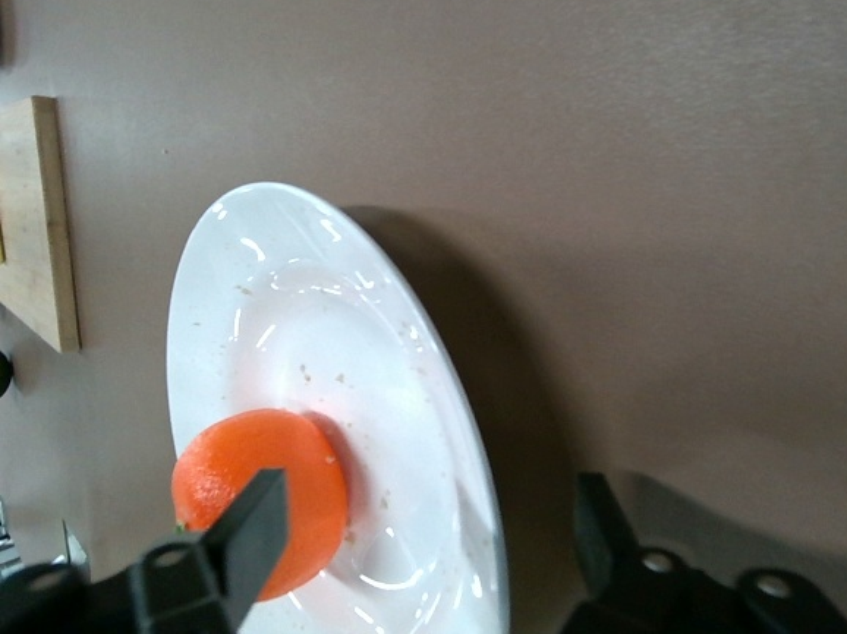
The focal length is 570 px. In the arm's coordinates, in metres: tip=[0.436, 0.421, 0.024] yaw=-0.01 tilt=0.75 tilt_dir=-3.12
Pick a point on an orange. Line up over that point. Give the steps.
Orange: at (255, 439)
Spot straight below the gripper: (456, 480)
Offset right in the image: about -0.083 m
Offset up in the image: about -0.004 m
Image right, in the arm's axes = (cos(yaw), sin(yaw)) = (cos(-0.01), sin(-0.01)) = (1.000, -0.010)
Image up, in the arm's axes = (-sin(yaw), cos(yaw)) = (0.010, 1.000)
Move = offset right * image right + offset up * image up = -0.083 * (1.000, -0.010) + (-0.004) * (0.010, 1.000) = (-0.083, -0.003) m
Goal = tip + move = (0.436, 0.421) + (-0.083, -0.003) = (0.353, 0.418) m
Length of the move = sqrt((-0.083)^2 + (-0.003)^2) = 0.083 m
Already lined up (within 0.02 m)? 0.083 >= 0.02, so no
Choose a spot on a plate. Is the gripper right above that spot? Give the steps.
Plate: at (295, 315)
Spot straight below the gripper: (456, 480)
Offset right in the image: about -0.094 m
Offset up in the image: about 0.038 m
Image right, in the arm's axes = (cos(yaw), sin(yaw)) = (cos(-0.01), sin(-0.01)) = (1.000, -0.010)
Image up, in the arm's axes = (-sin(yaw), cos(yaw)) = (0.010, 1.000)
Move = offset right * image right + offset up * image up = -0.094 * (1.000, -0.010) + 0.038 * (0.010, 1.000) = (-0.094, 0.039) m
Goal = tip + move = (0.436, 0.421) + (-0.094, 0.039) = (0.342, 0.460) m
Length of the move = sqrt((-0.094)^2 + 0.039^2) = 0.102 m
Lined up (within 0.02 m)? 0.102 >= 0.02, so no
